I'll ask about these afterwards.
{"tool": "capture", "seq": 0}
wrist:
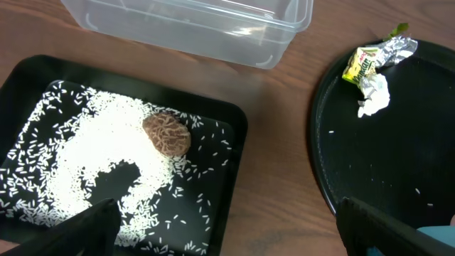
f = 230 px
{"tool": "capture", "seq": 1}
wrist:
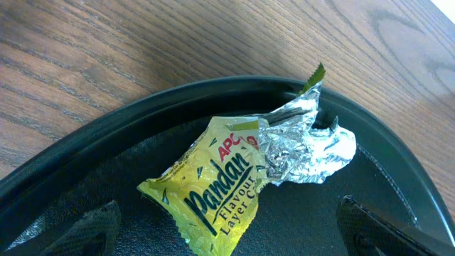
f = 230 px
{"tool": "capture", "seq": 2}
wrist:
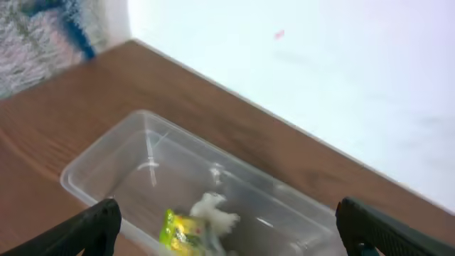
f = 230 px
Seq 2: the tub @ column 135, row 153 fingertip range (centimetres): 28
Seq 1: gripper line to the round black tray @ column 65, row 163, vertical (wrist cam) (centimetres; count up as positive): 2
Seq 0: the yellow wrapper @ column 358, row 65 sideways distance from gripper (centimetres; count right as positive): 18
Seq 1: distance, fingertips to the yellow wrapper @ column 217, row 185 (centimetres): 1
